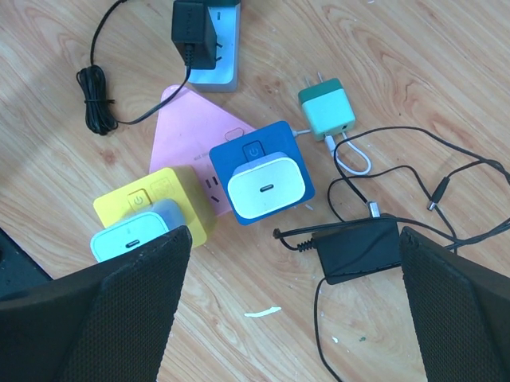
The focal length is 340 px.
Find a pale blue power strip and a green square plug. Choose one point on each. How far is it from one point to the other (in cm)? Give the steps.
Pale blue power strip: pixel (215, 79), depth ~ 31.0 cm
Green square plug: pixel (323, 99), depth ~ 30.9 cm
Gap across the image ~ 10.0 cm
Depth gap = 31.0 - 30.9 = 0.1 cm
Distance = sqrt(gap across the image**2 + depth gap**2) = sqrt(10.0**2 + 0.1**2) = 10.0 cm
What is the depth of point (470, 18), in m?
0.35
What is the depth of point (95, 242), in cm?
18.8
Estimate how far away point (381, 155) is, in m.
0.34
